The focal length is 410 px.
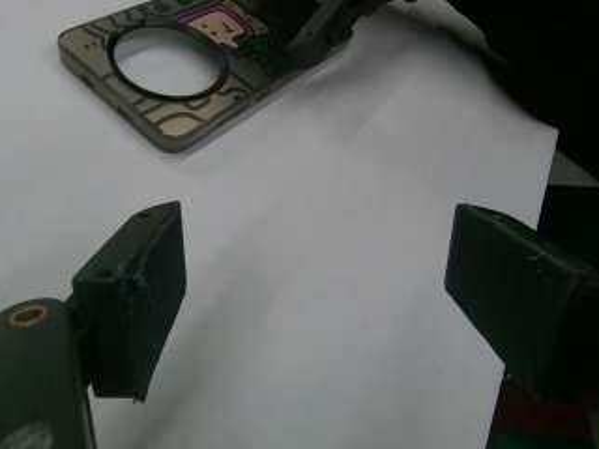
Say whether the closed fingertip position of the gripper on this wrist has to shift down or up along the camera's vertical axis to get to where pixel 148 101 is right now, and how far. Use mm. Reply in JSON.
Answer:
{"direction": "up", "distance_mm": 60}

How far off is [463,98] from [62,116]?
0.820 ft

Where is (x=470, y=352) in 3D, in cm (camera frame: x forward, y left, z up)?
(17.6, -7.2, -5.4)

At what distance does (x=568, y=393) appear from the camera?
7.6cm

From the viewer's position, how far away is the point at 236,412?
130 mm

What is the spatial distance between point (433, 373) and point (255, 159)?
119 millimetres

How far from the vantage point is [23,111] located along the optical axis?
0.16 m

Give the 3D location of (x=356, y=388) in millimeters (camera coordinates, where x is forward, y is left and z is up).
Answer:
(149, -21, -60)

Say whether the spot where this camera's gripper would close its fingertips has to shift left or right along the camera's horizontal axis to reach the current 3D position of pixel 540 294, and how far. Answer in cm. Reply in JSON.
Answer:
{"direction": "right", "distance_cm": 4.0}

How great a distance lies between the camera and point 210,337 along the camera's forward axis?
140 mm

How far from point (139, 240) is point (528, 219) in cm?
23.0

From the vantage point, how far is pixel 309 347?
151 millimetres

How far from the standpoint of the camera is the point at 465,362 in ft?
0.57

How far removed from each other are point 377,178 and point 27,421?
0.19 metres

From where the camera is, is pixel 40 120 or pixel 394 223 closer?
pixel 40 120

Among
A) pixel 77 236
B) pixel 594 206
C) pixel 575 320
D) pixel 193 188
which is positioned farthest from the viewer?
pixel 594 206

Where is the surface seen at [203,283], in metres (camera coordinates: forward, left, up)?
(0.149, 0.036, -0.022)

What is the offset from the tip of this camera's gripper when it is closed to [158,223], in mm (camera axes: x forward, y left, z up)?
(-27, 34, 7)

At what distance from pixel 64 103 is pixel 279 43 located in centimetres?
11.7

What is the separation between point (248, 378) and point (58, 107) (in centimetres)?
13.8

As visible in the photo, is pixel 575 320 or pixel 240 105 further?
pixel 240 105

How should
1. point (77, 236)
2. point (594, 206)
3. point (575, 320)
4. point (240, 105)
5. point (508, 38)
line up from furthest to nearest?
point (508, 38), point (594, 206), point (240, 105), point (77, 236), point (575, 320)

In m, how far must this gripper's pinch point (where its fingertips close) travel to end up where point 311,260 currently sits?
0.06

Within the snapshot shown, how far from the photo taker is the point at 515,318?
8.3 cm

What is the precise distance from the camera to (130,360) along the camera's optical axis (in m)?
0.07

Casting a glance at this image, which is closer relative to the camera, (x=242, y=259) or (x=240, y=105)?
(x=242, y=259)

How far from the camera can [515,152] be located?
0.900ft
